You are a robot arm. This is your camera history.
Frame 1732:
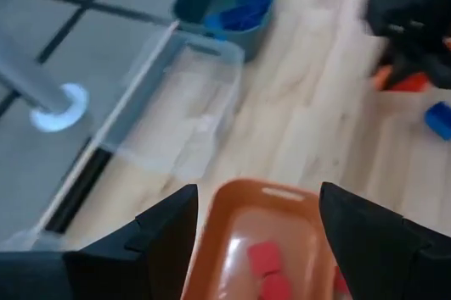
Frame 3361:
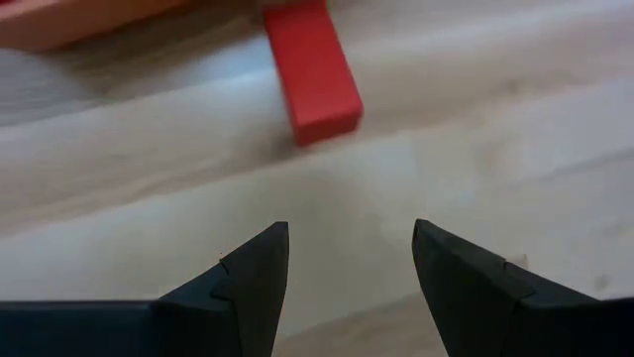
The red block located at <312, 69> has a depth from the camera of 13.8 centimeters.
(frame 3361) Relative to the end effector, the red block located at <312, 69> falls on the left.
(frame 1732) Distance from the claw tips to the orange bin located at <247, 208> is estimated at 25.5 centimeters.
